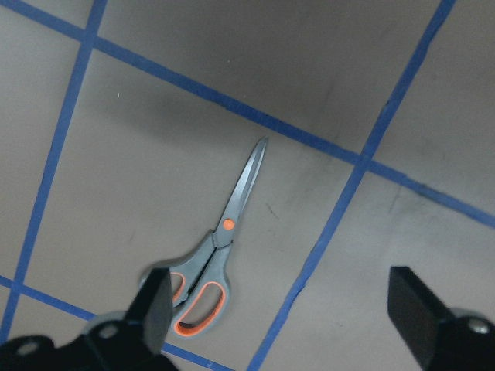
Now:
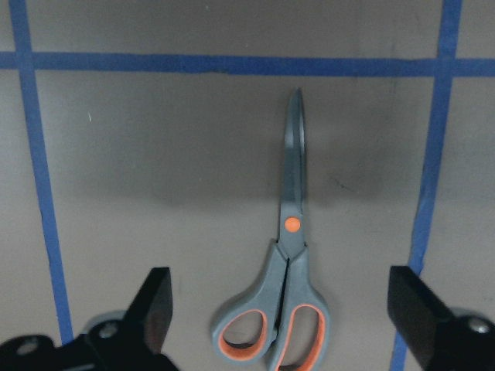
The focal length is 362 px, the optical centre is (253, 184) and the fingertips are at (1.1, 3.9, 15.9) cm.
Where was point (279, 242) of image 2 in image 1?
[215, 233]
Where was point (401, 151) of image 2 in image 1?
[318, 203]
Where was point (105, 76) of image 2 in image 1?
[141, 74]
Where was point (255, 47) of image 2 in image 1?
[249, 99]
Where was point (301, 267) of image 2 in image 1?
[223, 255]
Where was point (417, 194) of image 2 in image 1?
[318, 236]
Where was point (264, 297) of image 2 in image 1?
[189, 267]
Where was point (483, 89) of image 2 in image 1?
[381, 185]
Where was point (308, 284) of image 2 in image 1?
[223, 269]
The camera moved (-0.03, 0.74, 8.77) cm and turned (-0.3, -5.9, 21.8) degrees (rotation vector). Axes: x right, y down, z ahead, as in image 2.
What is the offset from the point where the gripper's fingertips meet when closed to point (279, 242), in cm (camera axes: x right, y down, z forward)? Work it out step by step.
Same point in image 1: (215, 233)
Lens distortion: small
Without the rotation = (215, 233) rotated by (0.3, 5.9, -21.8) degrees = (272, 235)
Disparity in x = 272 − 279 = -7 px, too small to triangulate
Estimated depth ≈ 23.6 cm
Right of the camera = (x − centre x) × depth / focal length = (279 − 253) × 23.6 / 362 = 1.7 cm
Down from the camera = (y − centre y) × depth / focal length = (242 − 184) × 23.6 / 362 = 3.8 cm
Offset = (right, down, depth) − fingertips = (1.7, 3.8, 23.6) − (1.1, 3.9, 15.9) = (0.6, -0.1, 7.7) cm
Is that point where the fingertips would close? no
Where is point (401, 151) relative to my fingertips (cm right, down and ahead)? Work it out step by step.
Same point in image 1: (318, 203)
Lens distortion: small
Without the rotation = (318, 203) rotated by (0.3, 5.9, -21.8) degrees = (359, 168)
Disparity in x = 359 − 401 = -42 px
Pixels from centre = 359 − 253 = 106 px
Depth = (focal length × move right − pixels from centre × move ahead) / disparity = (362 × (-0.03) − 106 × 8.77) / (-42) = (-10.86 − 929.62) / (-42) = -940.48 / (-42) = 22.4 cm
Right of the camera = (x − centre x) × depth / focal length = (401 − 253) × 22.4 / 362 = 9.2 cm
Down from the camera = (y − centre y) × depth / focal length = (151 − 184) × 22.4 / 362 = -2.0 cm
Offset = (right, down, depth) − fingertips = (9.2, -2.0, 22.4) − (1.1, 3.9, 15.9) = (8.1, -5.9, 6.5) cm
Is that point where the fingertips would close? no
